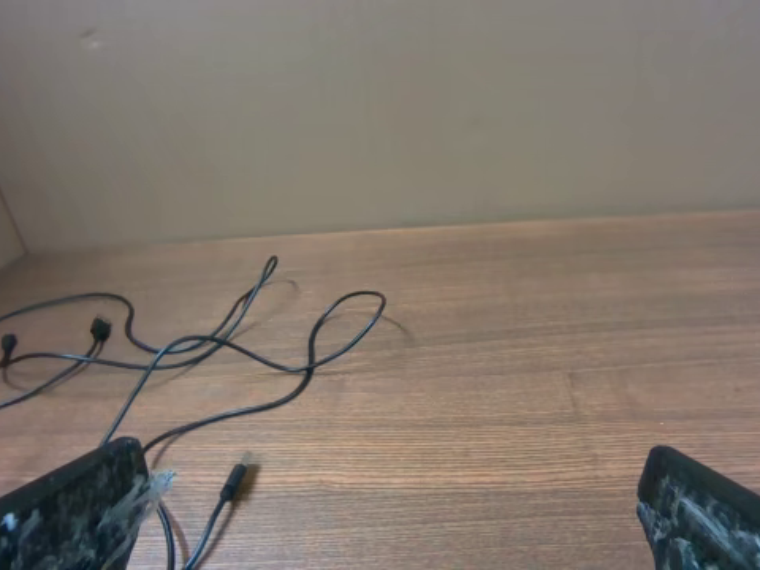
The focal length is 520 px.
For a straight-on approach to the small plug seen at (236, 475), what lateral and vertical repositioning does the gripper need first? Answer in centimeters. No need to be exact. Left 10 centimetres / down 17 centimetres.
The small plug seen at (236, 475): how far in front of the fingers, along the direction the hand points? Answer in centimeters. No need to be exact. About 16 centimetres.
